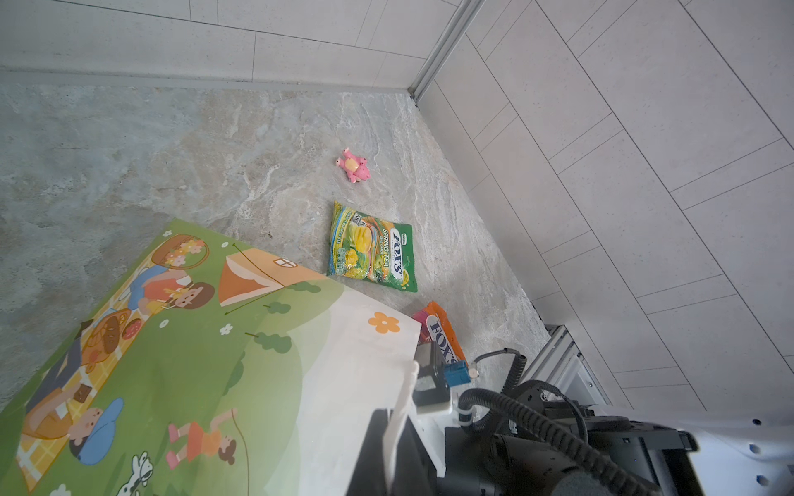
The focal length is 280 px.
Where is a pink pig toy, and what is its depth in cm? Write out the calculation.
Position in the image: (354, 164)
Edges: (343, 152), (366, 179)
Size in the image = sqrt((366 - 343)**2 + (179 - 152)**2) = 35 px
Actual size ~ 6.6 cm
Distance from the camera = focal length * actual size / size in the image = 280 * 6.6 / 35 = 52.8 cm
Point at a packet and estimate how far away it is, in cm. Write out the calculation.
Position in the image: (370, 243)
Edges: (368, 279), (381, 219)
Size in the image = sqrt((381 - 368)**2 + (279 - 219)**2) = 61 px
Actual size ~ 11.4 cm
Distance from the camera = focal length * actual size / size in the image = 280 * 11.4 / 61 = 52.3 cm
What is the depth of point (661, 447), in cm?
20.2
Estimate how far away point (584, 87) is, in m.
0.545
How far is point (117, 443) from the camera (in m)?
0.210
